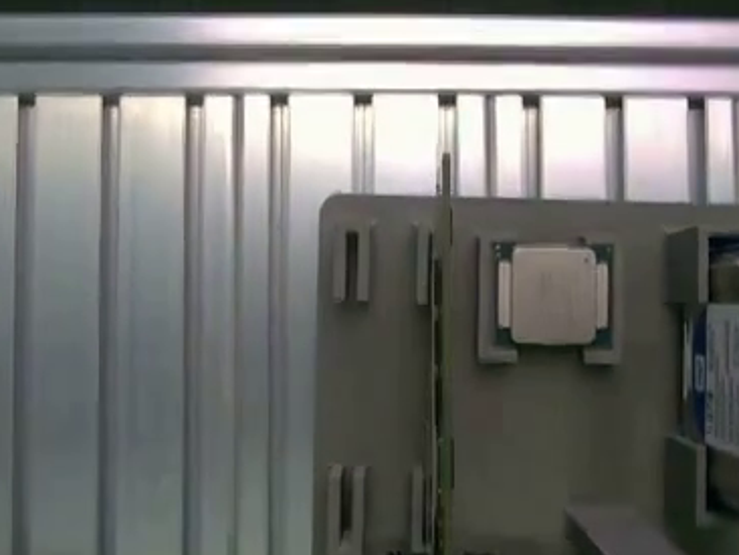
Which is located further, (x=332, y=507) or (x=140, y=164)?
(x=140, y=164)

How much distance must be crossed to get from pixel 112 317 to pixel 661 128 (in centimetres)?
27.3

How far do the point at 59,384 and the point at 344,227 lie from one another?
0.154 metres

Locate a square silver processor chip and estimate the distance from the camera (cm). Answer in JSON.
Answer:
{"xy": [552, 293], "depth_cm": 34.8}

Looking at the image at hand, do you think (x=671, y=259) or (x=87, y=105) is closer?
(x=671, y=259)

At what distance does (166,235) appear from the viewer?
0.376 metres

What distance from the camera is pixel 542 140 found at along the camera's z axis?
37.3cm

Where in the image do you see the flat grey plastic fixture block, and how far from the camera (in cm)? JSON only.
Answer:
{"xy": [382, 394], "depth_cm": 36.2}

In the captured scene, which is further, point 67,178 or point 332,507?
point 67,178

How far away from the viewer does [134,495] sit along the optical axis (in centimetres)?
37.2

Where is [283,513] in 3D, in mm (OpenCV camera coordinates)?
(-39, 110, 370)

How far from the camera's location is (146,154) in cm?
37.8

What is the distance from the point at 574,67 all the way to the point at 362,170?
0.112 metres

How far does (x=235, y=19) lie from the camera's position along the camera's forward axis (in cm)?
37.8

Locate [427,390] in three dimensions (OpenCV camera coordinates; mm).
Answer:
(26, 51, 361)

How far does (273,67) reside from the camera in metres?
0.378

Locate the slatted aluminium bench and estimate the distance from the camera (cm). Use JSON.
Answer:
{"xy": [63, 394], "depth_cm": 37.4}

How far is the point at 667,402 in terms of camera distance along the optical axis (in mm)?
359

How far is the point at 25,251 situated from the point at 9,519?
0.409ft

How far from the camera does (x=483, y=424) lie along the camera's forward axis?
360 millimetres
